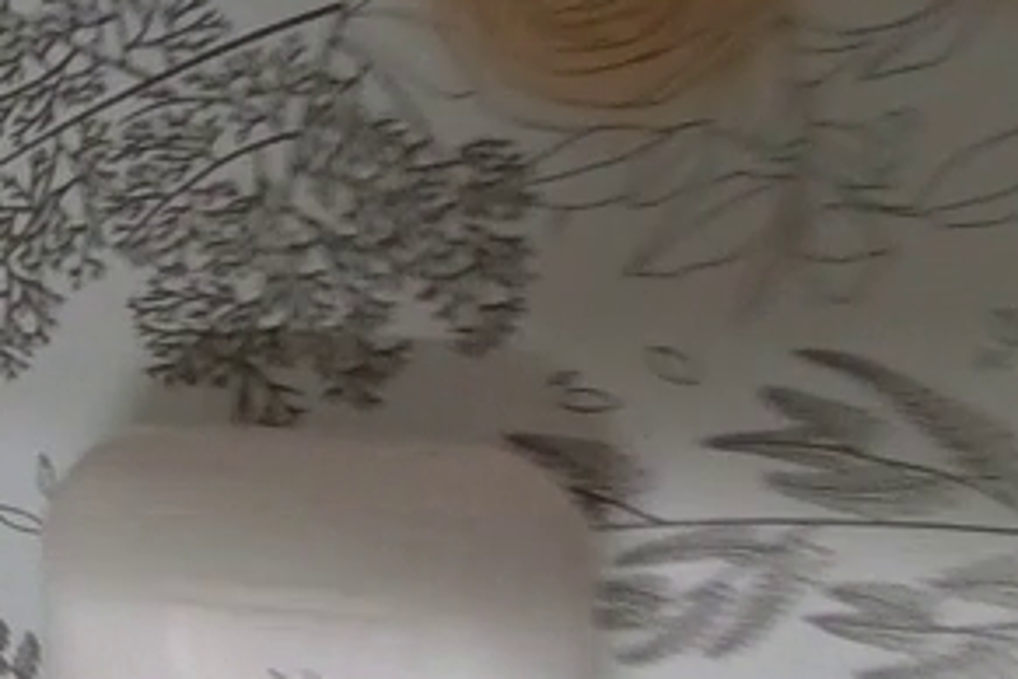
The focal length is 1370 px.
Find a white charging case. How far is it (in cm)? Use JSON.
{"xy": [327, 638], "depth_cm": 13.4}
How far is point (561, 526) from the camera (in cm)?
13.9
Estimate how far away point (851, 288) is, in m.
0.14
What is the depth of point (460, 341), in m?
0.15
